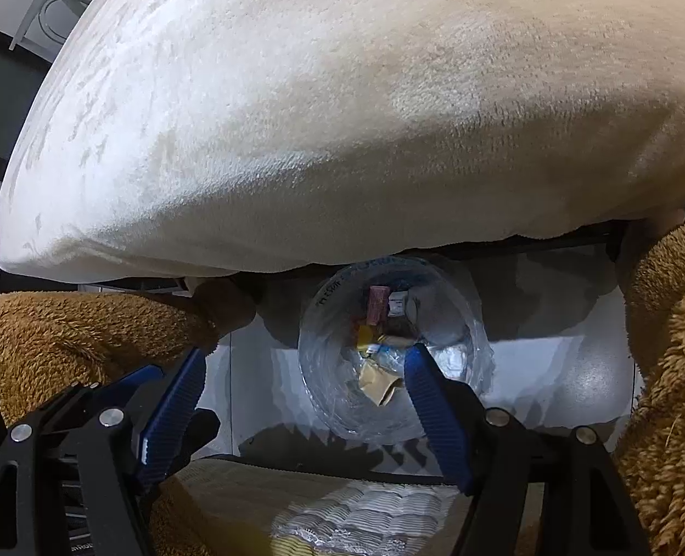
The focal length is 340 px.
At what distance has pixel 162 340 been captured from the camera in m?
0.362

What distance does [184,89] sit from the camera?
0.501ft

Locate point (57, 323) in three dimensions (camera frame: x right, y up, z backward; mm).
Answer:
(-248, -43, -217)

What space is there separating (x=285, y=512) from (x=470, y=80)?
0.421 meters

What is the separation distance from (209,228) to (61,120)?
9.58 inches

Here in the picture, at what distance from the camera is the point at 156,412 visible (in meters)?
0.074

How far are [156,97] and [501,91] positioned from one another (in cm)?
19.0

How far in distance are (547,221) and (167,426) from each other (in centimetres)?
22.1

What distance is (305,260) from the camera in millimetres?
267

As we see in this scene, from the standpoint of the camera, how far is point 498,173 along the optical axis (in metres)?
0.140

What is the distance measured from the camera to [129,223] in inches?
7.87

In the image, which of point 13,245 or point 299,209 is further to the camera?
point 13,245

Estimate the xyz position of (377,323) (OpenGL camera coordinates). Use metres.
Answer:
(0.057, -0.074, -0.543)

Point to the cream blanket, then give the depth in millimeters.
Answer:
[361, 94], 120 millimeters

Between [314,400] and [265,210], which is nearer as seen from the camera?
[265,210]

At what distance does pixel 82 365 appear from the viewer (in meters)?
0.217

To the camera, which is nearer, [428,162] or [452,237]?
[428,162]

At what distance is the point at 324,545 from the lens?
257 mm
